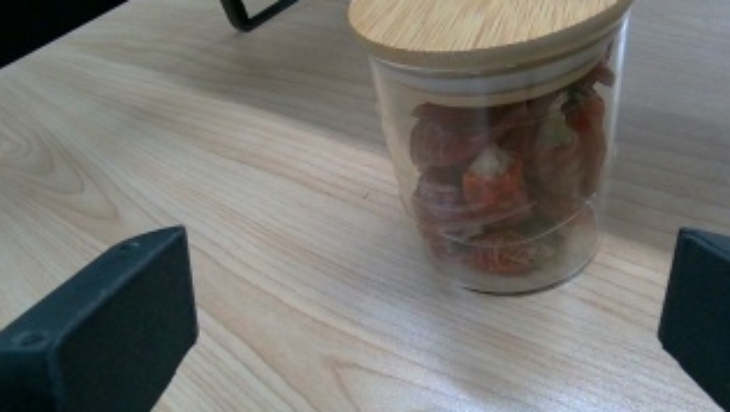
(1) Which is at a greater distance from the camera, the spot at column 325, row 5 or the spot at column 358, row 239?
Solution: spot at column 325, row 5
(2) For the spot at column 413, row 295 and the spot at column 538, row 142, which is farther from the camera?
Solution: spot at column 413, row 295
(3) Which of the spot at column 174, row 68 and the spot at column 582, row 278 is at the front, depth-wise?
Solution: spot at column 582, row 278
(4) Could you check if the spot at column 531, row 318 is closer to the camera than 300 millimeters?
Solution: Yes.
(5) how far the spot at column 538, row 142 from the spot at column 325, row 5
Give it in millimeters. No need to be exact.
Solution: 273
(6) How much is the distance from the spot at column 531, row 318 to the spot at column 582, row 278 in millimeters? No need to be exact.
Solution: 20
